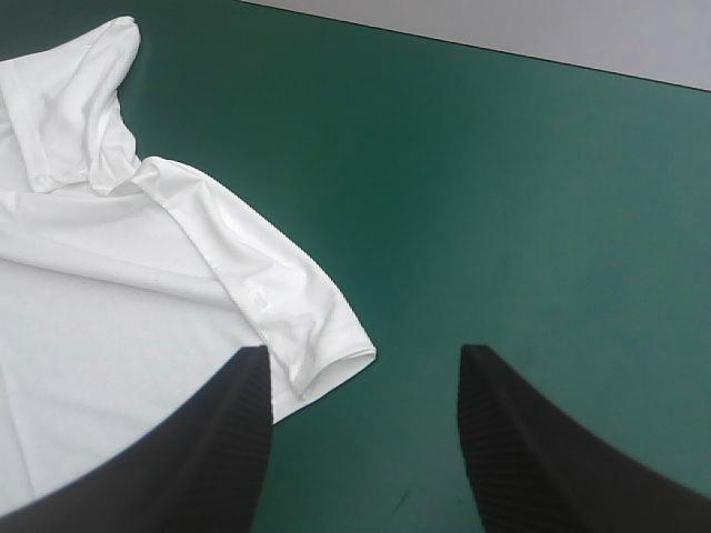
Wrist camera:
you're the gripper. is the T-shirt at pixel (141, 272) less than 20 in from your fingertips? Answer yes or no. Answer: yes
gap between jaw tips and the hemmed sleeve at pixel (314, 338)? Answer in inches. A rough figure will do. Just the number. Answer: 13
